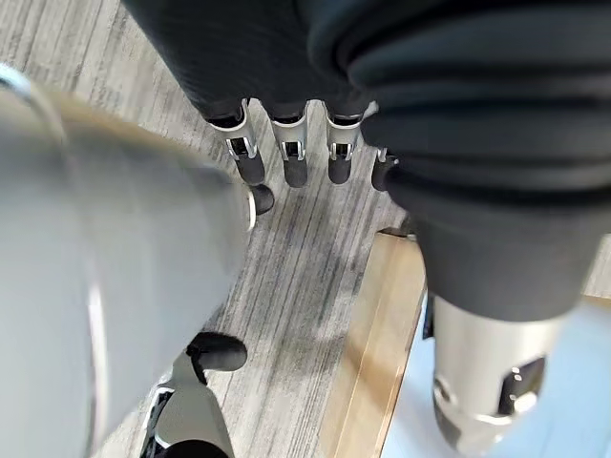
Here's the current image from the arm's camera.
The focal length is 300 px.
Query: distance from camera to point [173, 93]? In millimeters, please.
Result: 487 millimeters
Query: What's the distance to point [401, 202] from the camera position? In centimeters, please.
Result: 6.9 centimeters
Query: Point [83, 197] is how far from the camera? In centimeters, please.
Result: 6.7 centimeters
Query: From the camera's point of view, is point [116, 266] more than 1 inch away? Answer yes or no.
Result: Yes
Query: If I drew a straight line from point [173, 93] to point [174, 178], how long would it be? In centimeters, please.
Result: 48.2 centimeters
